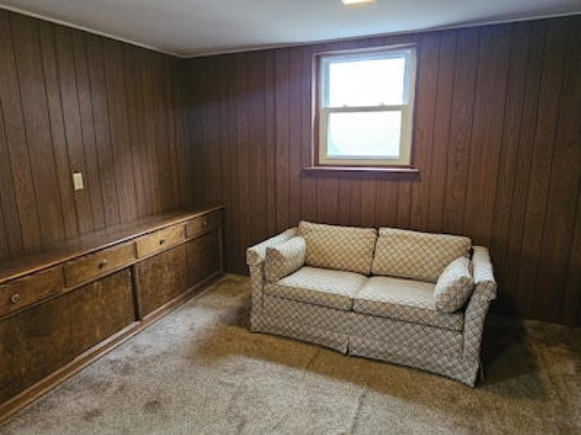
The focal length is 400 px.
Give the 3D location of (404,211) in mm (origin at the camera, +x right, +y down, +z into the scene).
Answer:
(899, -47, 3266)

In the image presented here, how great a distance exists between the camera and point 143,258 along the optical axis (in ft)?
9.28

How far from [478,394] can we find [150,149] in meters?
2.93

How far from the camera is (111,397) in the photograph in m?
2.14

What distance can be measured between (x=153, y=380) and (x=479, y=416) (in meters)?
1.76

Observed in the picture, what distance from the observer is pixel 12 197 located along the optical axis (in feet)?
7.50

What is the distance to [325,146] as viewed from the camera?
3.45 m

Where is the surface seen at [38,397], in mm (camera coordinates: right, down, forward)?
(-1378, 985, 2104)

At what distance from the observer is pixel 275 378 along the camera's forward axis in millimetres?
2337

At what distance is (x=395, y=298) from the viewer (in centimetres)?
250

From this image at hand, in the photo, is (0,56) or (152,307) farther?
(152,307)

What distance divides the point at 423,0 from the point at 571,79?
3.90 ft

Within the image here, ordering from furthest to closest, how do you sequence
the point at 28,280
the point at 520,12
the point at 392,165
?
the point at 392,165 → the point at 520,12 → the point at 28,280

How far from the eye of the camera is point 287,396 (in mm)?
2187

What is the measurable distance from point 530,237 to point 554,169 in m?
0.50

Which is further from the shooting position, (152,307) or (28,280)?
(152,307)

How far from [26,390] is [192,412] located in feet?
3.02

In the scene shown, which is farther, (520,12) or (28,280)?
(520,12)

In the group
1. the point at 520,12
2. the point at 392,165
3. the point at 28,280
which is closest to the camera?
the point at 28,280

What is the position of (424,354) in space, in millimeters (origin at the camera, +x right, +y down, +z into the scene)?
(781, 805, 2411)

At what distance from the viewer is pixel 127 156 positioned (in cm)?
312

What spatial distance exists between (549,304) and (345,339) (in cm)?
161

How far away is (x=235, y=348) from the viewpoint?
2664 millimetres
